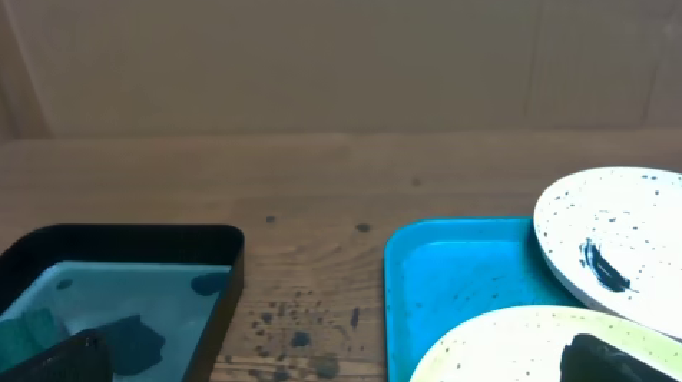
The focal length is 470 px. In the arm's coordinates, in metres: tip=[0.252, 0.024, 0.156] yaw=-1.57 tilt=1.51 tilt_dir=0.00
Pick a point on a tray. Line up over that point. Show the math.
Tray: at (464, 263)
Going straight down, the gripper lands: below the image
Offset right in the image ≈ 0.095 m
Offset up in the image ≈ 0.227 m
Image right, in the arm's axes = (cos(yaw), sin(yaw)) = (cos(-1.57), sin(-1.57)) = (0.001, -1.000)
Image up, in the arm's axes = (-sin(yaw), cos(yaw)) = (1.000, 0.001)
Move = offset right × image right + offset up × image up = 0.095 × (0.001, -1.000) + 0.227 × (1.000, 0.001) = (0.227, -0.095) m
Goal = tip + move = (0.252, 0.024) + (0.227, -0.095) = (0.479, -0.071) m
Distance to move = √(0.227² + (-0.095)²) = 0.246 m
Already lined up (within 0.02 m)? 0.246 ≥ 0.02, so no
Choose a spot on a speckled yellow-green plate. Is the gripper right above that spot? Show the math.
Speckled yellow-green plate: at (486, 375)
Going straight down, the gripper lands: below the image
Offset right in the image ≈ 0.083 m
Offset up in the image ≈ 0.120 m
Image right, in the arm's axes = (cos(yaw), sin(yaw)) = (cos(-1.57), sin(-1.57)) = (0.001, -1.000)
Image up, in the arm's axes = (-sin(yaw), cos(yaw)) = (1.000, 0.001)
Move = offset right × image right + offset up × image up = 0.083 × (0.001, -1.000) + 0.120 × (1.000, 0.001) = (0.120, -0.083) m
Goal = tip + move = (0.252, 0.024) + (0.120, -0.083) = (0.372, -0.059) m
Distance to move = √(0.120² + (-0.083)²) = 0.146 m
Lined up (within 0.02 m)? 0.146 ≥ 0.02, so no
